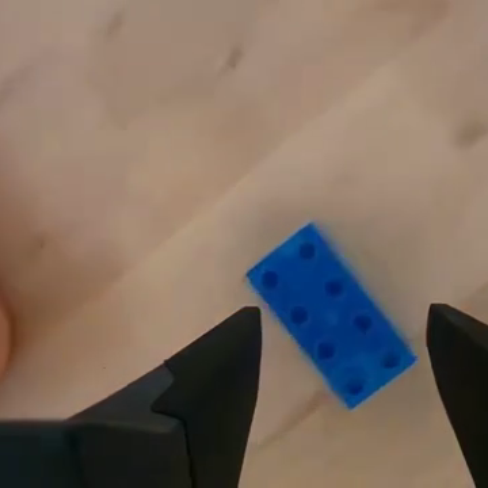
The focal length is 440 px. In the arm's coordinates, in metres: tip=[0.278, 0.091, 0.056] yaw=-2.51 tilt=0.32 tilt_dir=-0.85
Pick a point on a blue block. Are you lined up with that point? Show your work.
Blue block: at (331, 315)
Spot straight below the gripper: (338, 298)
Offset right in the image ~ -0.002 m
Offset up in the image ~ -0.006 m
Image right, in the arm's axes = (cos(yaw), sin(yaw)) = (cos(-2.51), sin(-2.51)) = (-0.807, -0.590)
Image up, in the arm's axes = (-sin(yaw), cos(yaw)) = (0.590, -0.807)
Move = offset right * image right + offset up * image up = -0.002 * (-0.807, -0.590) + (-0.006) * (0.590, -0.807) = (-0.002, 0.006) m
Target = tip + move = (0.278, 0.091) + (-0.002, 0.006) = (0.276, 0.097) m
Distance to move = sqrt((-0.002)**2 + 0.006**2) = 0.006 m
Lined up (within 0.02 m)? 0.006 < 0.02, so yes
